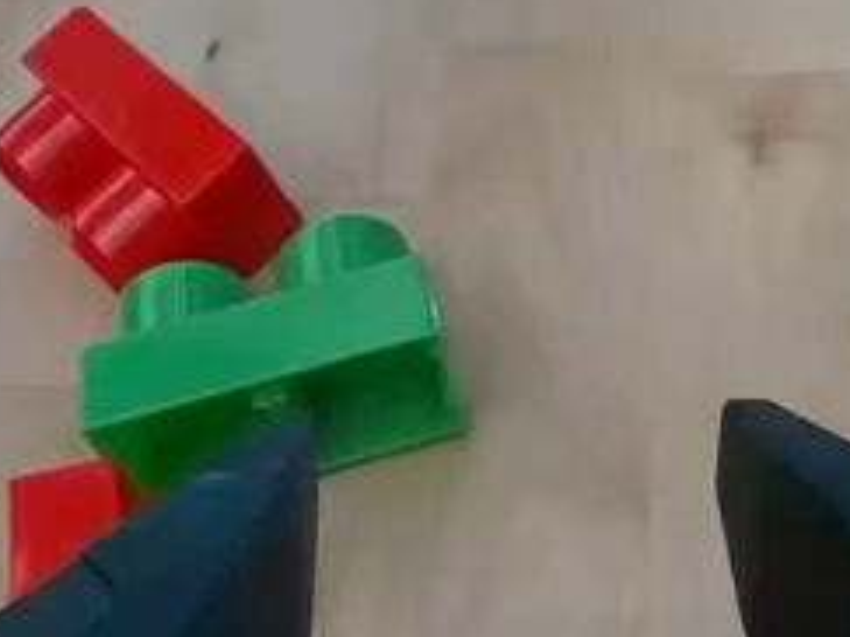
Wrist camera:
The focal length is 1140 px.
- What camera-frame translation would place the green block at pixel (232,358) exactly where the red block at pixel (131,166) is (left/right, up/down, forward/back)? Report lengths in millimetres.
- Left by 25 mm / up by 36 mm / forward by 30 mm.
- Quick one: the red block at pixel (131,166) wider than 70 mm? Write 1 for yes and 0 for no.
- 0
